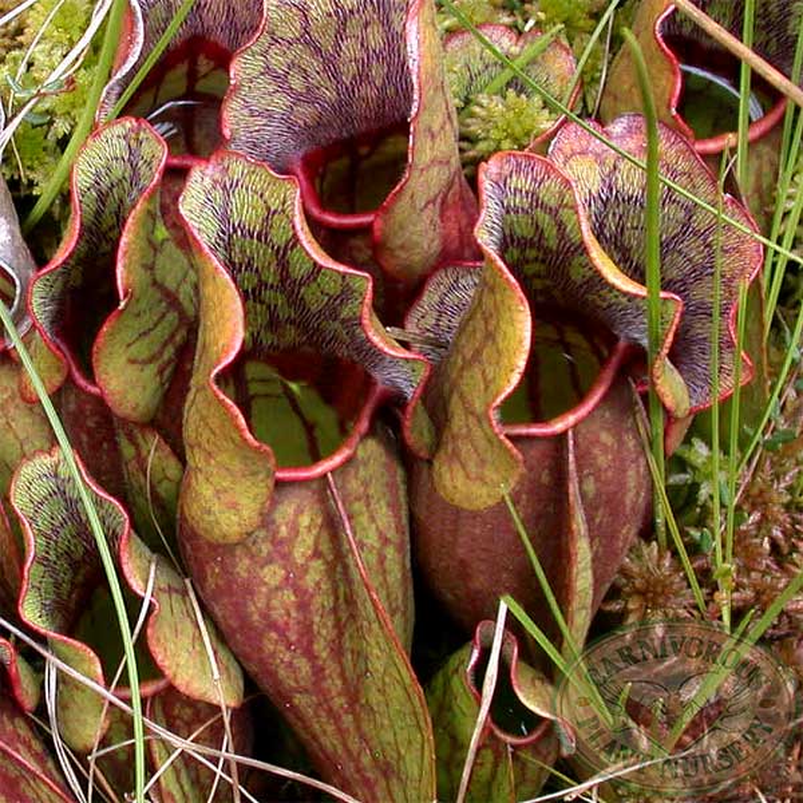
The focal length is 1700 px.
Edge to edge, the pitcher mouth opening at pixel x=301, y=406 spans 3.7 centimeters.
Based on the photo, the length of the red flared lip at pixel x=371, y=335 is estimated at 7.3 centimeters.
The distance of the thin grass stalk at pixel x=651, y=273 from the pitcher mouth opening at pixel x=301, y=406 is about 9.4 centimeters.
